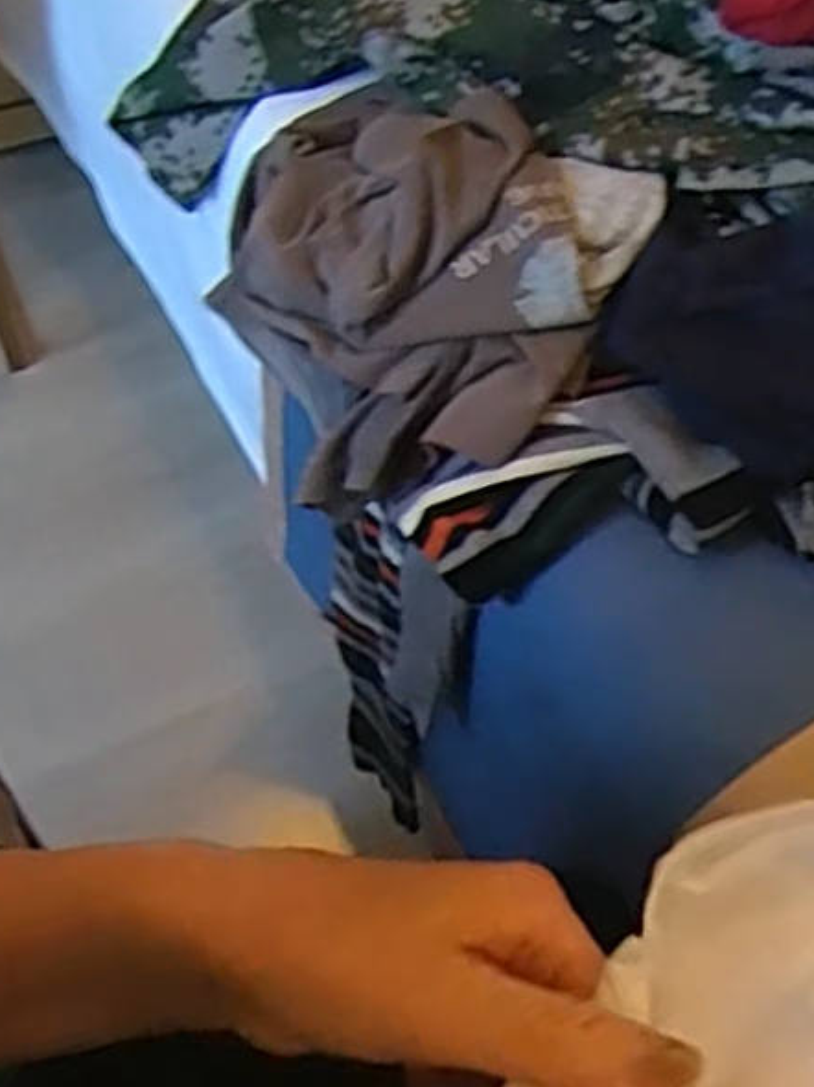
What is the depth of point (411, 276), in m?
0.62
